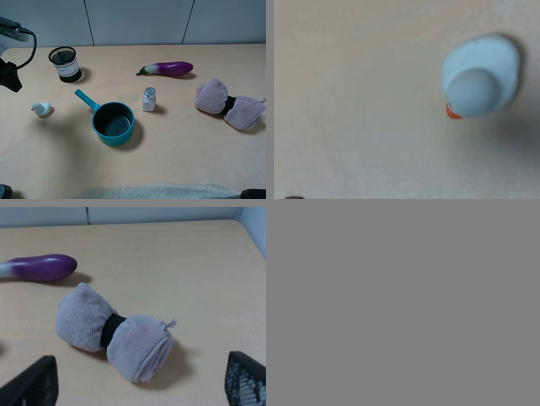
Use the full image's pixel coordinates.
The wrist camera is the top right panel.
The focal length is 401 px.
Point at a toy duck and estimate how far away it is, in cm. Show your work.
Location: (480, 80)
Edges: (477, 38), (485, 113)
Span in pixels = √((485 - 477)² + (113 - 38)²) = 75 px
Actual span ≈ 4.5 cm
Distance from the camera = focal length × actual span / span in pixels = 401 × 4.5 / 75 = 24.1 cm
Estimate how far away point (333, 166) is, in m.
0.288
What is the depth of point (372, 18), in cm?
25.9
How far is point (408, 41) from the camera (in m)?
0.261
